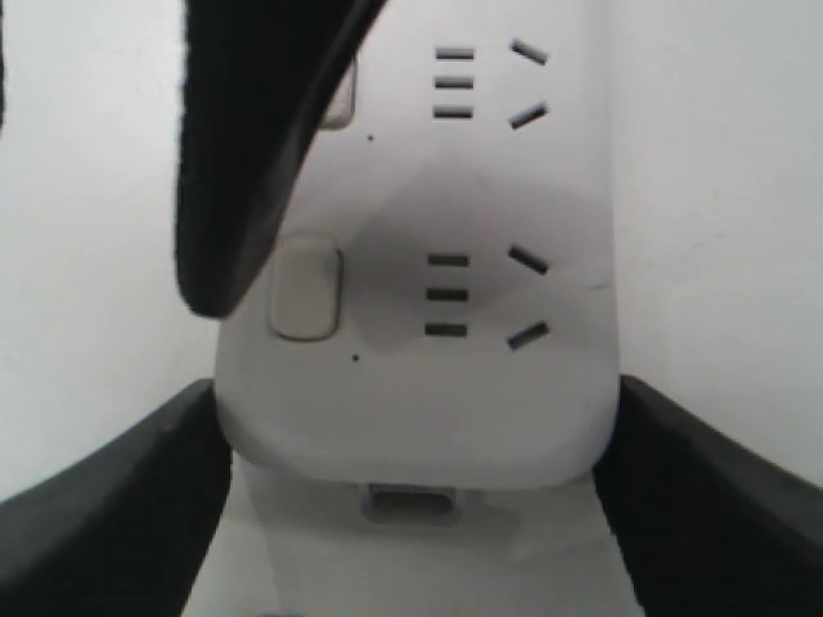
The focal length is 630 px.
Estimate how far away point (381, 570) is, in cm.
12.9
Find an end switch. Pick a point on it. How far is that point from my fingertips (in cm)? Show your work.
Where the fingertips would meet: pixel (418, 448), depth ≈ 12.0 cm
End switch: pixel (305, 289), depth ≈ 10.5 cm
Ahead = object depth - fingertip depth = 10.5 - 12.0 = -1.5 cm
Right of the fingertips ≈ -1.9 cm
Down from the fingertips ≈ -3.0 cm
Total distance = √(ahead² + right² + down²) = √((-1.5)² + (-1.9)² + (-3.0)²) = 3.9 cm
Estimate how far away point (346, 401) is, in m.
0.102
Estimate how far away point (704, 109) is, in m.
0.153
